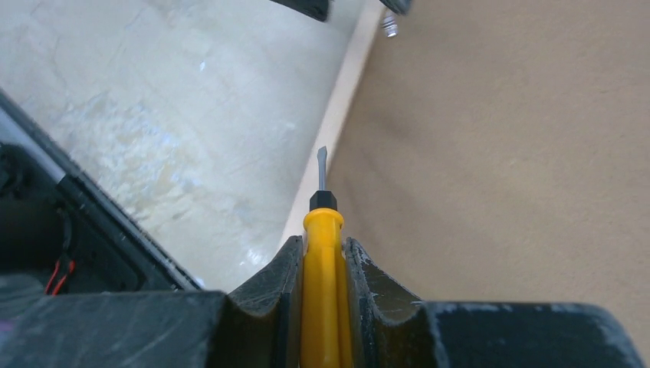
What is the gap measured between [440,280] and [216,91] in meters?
0.234

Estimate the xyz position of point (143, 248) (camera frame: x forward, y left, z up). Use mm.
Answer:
(286, 162, -51)

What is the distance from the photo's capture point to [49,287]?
11.31 inches

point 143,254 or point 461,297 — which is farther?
point 143,254

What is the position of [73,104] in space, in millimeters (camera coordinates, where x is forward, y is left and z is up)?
(310, 244, 79)

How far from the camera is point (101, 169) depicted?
29.8 centimetres

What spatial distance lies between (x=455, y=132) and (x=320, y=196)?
127 millimetres

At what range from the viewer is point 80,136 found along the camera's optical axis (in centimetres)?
30.5

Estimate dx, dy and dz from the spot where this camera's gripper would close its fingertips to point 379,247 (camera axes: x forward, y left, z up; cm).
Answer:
(8.9, -3.6, -1.6)

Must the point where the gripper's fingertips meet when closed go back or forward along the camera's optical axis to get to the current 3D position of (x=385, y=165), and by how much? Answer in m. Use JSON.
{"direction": "forward", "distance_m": 0.094}

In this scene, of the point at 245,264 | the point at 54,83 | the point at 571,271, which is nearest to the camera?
the point at 571,271

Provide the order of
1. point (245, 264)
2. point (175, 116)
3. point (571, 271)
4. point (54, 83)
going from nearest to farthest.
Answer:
point (571, 271) → point (245, 264) → point (175, 116) → point (54, 83)

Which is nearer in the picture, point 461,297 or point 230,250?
point 461,297

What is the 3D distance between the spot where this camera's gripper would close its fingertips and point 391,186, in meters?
0.106

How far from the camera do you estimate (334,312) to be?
11.1 cm

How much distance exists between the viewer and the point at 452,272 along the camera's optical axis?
0.745ft

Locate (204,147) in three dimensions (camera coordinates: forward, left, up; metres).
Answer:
(0.282, 0.108, 0.035)

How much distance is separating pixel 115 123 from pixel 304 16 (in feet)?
0.641

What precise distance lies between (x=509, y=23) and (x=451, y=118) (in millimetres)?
81

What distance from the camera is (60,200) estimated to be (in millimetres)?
295

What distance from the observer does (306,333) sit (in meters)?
0.106

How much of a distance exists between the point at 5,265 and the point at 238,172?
0.600ft

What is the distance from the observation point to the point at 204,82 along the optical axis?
288 millimetres

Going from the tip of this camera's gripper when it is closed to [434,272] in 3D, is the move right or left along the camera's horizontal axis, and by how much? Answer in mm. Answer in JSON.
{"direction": "right", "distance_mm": 73}

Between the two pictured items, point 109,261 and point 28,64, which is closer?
point 109,261

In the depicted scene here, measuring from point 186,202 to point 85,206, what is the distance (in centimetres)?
10.3

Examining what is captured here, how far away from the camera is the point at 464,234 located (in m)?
0.228
